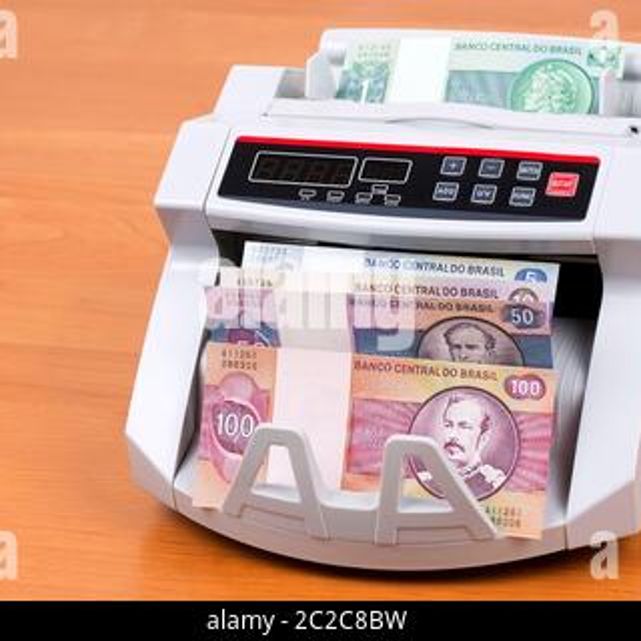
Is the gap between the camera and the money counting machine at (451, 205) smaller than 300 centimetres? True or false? true
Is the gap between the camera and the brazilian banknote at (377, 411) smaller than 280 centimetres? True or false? true
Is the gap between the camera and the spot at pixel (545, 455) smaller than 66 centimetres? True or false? false
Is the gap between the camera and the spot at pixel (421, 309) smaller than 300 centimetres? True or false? true
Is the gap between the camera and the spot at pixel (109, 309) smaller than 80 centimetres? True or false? false
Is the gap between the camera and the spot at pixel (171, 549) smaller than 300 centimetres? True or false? true
